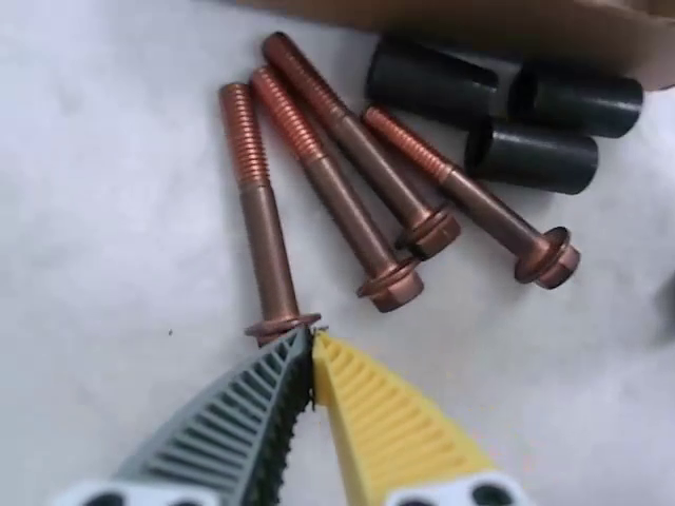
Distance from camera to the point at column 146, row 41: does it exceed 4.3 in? Yep
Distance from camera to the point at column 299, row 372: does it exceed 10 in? Nope
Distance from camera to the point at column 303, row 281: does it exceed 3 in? Yep
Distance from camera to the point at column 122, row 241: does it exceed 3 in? Yep
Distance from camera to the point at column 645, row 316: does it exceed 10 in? Nope
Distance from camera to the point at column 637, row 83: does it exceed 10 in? Nope
